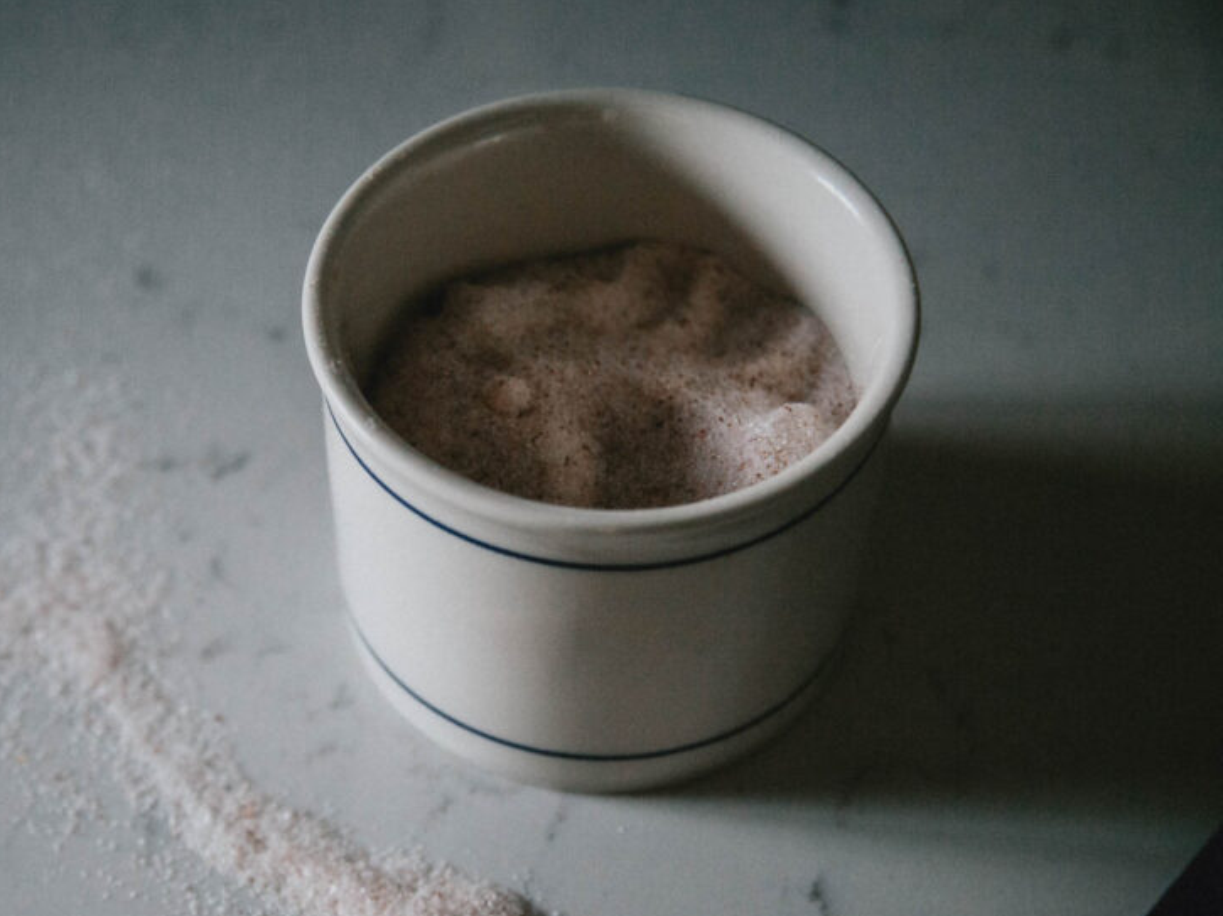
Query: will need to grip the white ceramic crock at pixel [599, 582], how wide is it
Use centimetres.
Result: about 12.3 centimetres
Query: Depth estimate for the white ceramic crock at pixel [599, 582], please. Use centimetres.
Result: about 40.7 centimetres
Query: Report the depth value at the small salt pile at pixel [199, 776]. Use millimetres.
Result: about 472 millimetres
